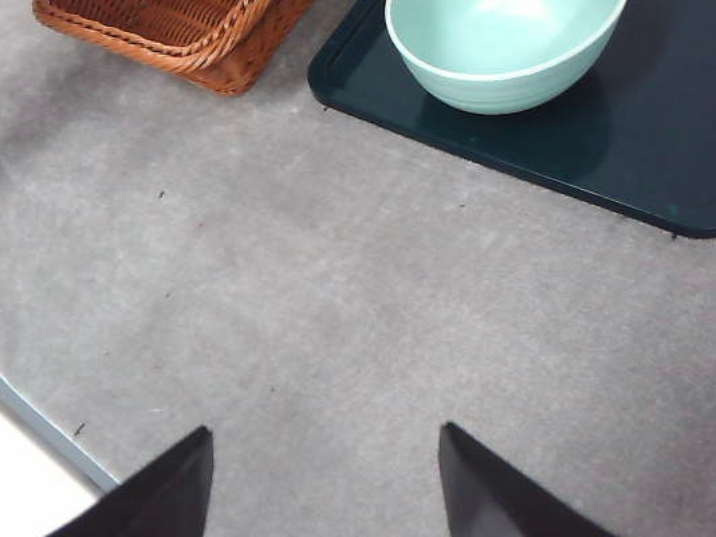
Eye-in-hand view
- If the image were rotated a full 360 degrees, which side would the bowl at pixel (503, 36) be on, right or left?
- right
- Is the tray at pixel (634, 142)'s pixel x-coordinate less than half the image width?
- no
